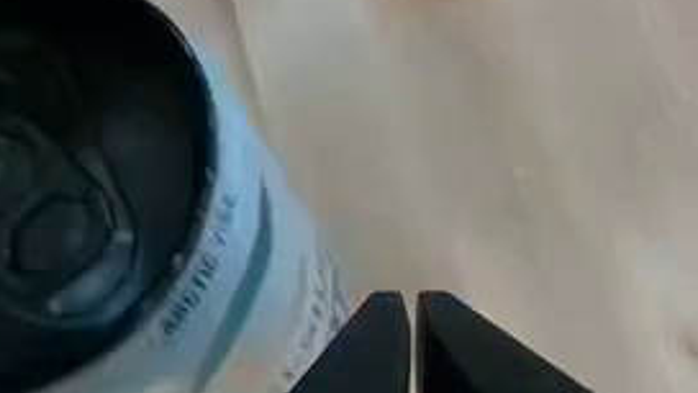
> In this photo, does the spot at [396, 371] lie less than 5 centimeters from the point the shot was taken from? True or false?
false
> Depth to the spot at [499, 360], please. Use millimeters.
84
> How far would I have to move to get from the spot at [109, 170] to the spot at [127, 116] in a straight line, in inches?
0.3
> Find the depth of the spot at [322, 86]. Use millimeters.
269
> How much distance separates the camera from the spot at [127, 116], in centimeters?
10.3
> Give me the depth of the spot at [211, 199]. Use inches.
3.8
